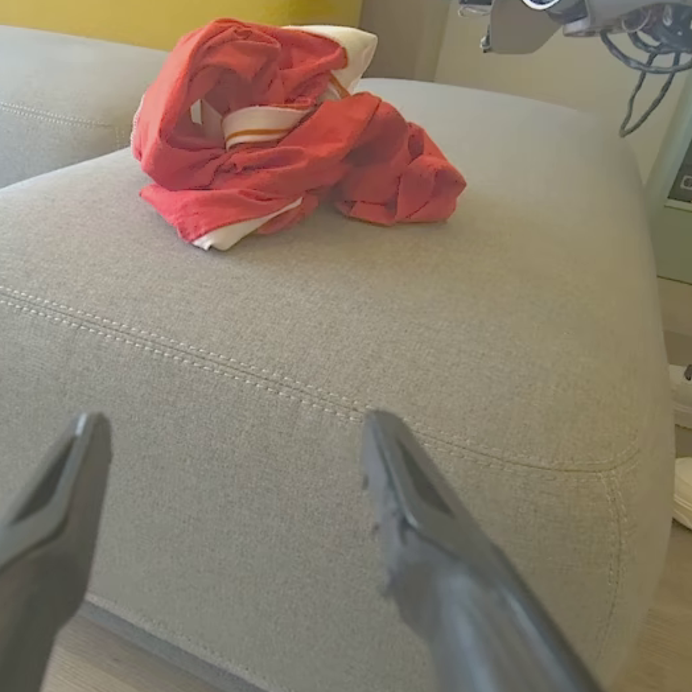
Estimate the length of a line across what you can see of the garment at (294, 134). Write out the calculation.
Actual span ≈ 12.4 cm
Endpoints: (280, 28), (305, 217)
Apparent span = √((305 - 280)² + (217 - 28)²) = 191 px
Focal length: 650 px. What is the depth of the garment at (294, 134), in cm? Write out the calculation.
Depth = focal length × actual span / apparent span = 650 × 12.4 / 191 = 42.2 cm
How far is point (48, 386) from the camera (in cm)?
41.2
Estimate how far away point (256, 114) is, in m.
0.422
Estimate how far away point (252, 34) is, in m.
0.416
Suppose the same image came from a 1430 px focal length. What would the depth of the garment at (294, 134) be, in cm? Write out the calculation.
Depth = focal length × actual span / apparent span = 1430 × 12.4 / 191 = 92.8 cm
